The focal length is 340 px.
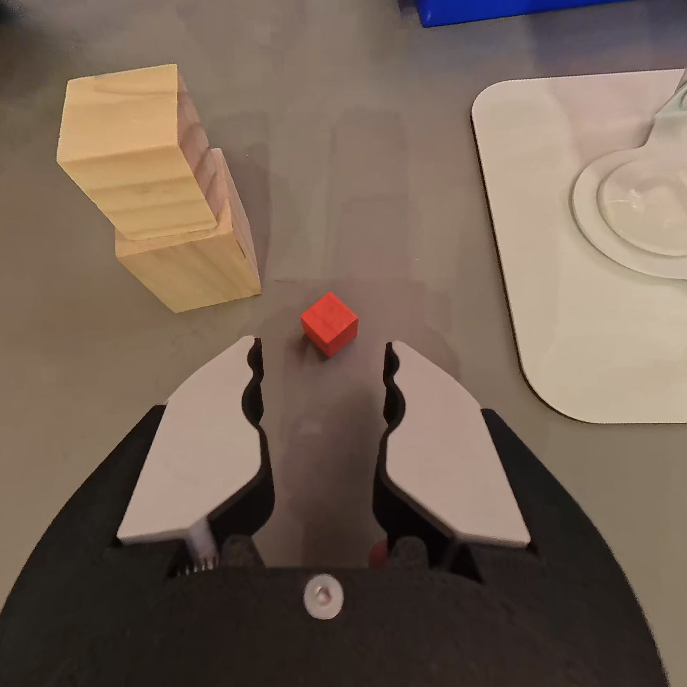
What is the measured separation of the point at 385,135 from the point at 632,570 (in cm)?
26.3

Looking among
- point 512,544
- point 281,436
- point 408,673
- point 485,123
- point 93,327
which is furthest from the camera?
point 485,123

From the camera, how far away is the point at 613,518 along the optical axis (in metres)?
0.147

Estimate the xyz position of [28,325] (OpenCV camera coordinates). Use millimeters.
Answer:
(-180, -10, 180)

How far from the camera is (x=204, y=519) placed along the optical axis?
61mm

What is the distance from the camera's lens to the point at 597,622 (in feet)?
0.168

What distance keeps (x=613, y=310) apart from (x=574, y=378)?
0.143ft

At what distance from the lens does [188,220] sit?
0.134 meters

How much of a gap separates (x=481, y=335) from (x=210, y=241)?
5.44 inches

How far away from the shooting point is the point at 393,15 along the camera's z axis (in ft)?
0.911

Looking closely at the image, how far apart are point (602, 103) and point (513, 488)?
27.3 cm

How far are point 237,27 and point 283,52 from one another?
0.051 meters

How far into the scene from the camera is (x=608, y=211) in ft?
0.635

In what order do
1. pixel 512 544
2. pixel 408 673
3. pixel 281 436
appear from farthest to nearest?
pixel 281 436 → pixel 512 544 → pixel 408 673

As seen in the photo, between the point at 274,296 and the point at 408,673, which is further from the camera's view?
the point at 274,296

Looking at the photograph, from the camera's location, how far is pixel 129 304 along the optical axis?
185mm

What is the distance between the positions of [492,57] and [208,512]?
0.332 metres

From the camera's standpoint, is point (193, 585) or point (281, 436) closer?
point (193, 585)

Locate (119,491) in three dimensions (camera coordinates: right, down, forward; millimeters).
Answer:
(-47, 31, 65)

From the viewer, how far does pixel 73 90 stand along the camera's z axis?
4.52 inches

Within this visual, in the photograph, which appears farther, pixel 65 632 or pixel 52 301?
pixel 52 301

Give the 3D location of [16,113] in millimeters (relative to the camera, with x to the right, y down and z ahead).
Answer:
(-244, -169, 243)

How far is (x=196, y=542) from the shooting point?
59 millimetres
